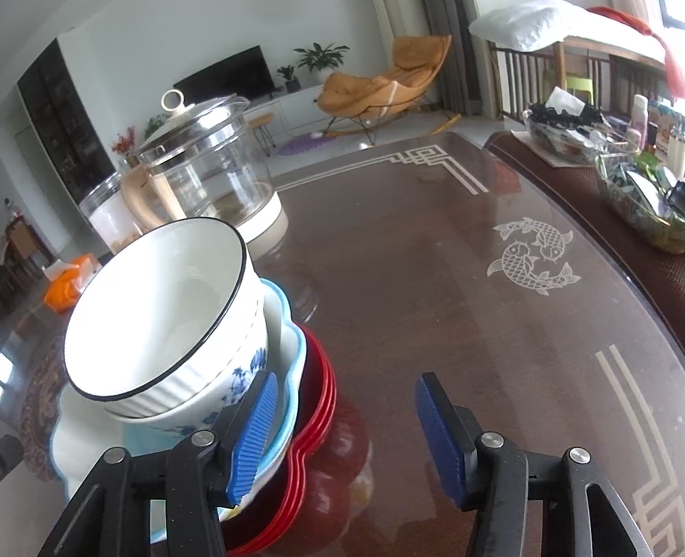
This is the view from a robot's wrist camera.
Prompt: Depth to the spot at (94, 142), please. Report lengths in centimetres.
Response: 218.0

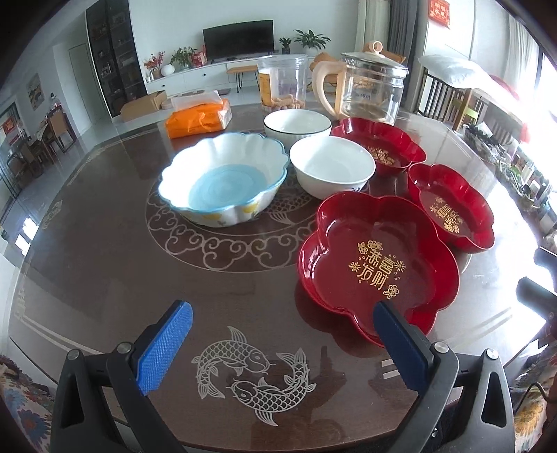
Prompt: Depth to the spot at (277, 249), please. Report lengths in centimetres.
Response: 24.2

